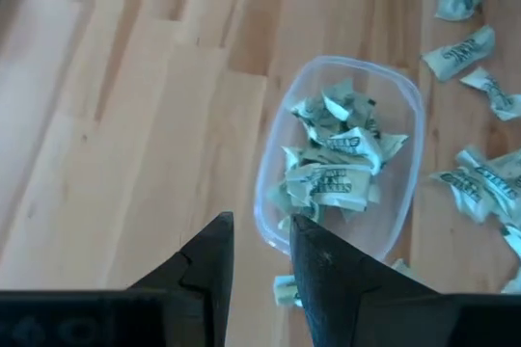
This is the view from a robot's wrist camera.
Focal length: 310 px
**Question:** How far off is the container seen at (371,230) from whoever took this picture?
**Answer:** approximately 240 millimetres

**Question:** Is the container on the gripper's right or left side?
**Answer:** right

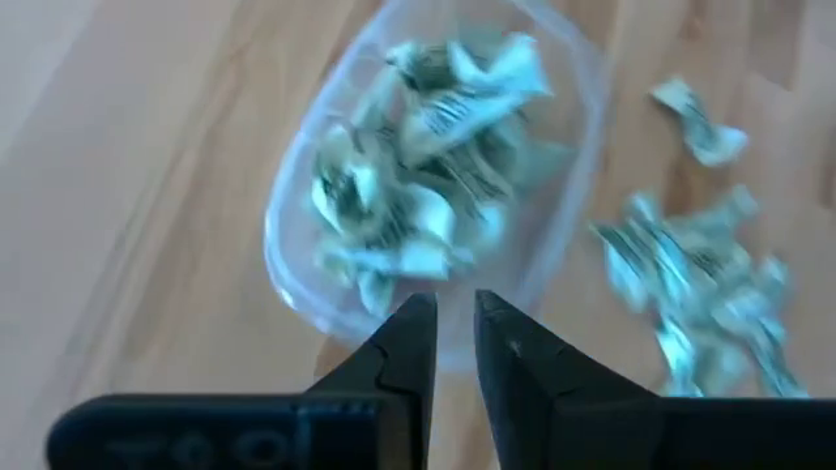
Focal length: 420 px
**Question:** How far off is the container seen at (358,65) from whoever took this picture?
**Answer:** approximately 189 millimetres

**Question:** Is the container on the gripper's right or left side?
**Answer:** left

